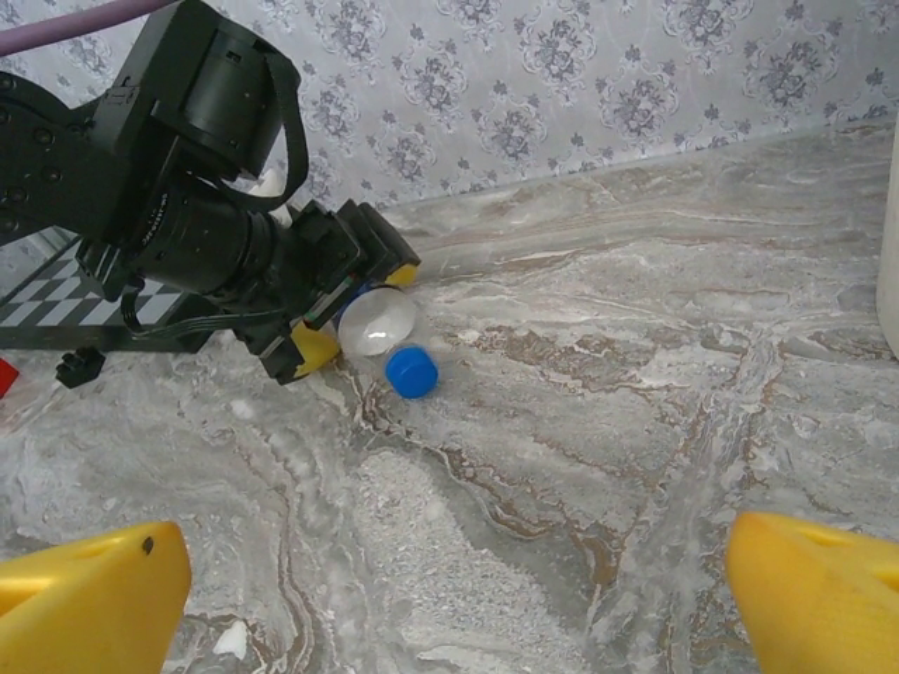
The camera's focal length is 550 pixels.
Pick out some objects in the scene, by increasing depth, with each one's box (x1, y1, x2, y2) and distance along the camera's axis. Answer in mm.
1. red object: [0, 359, 20, 397]; 593 mm
2. black and white chessboard: [0, 244, 214, 352]; 596 mm

